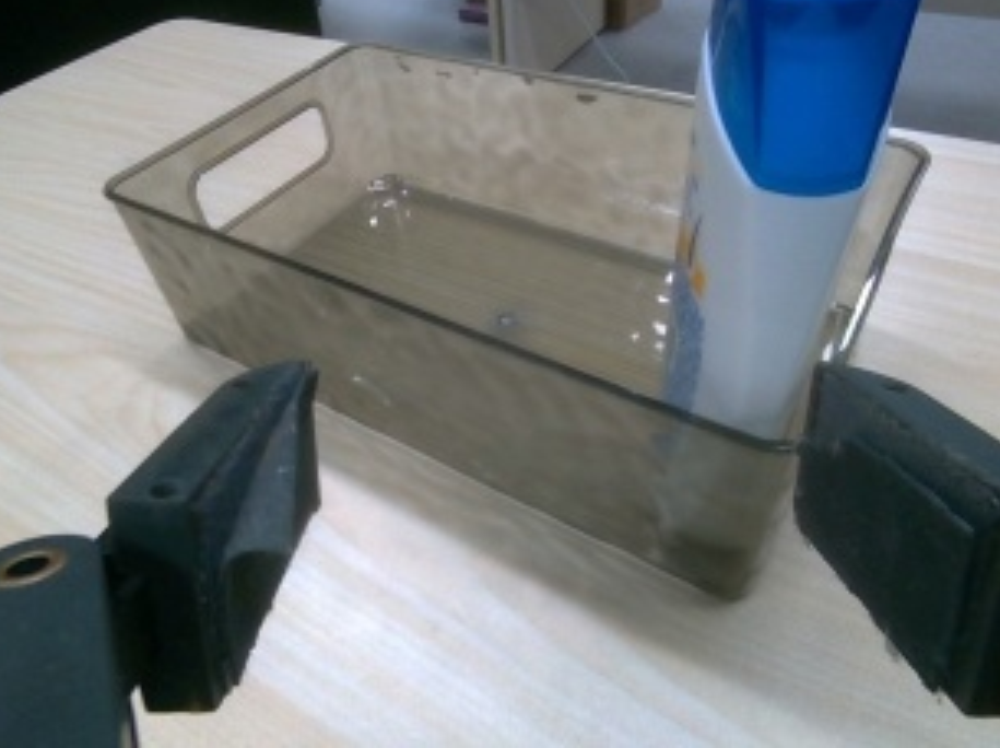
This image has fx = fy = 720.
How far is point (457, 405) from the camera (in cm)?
22.2
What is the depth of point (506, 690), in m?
0.201
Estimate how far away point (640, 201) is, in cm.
32.6
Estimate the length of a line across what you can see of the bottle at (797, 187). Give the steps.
Real size ≈ 3.4 cm
Opposite edges: (692, 160), (857, 203)
Size in pixels = √((857 - 692)² + (203 - 160)²) = 171 px
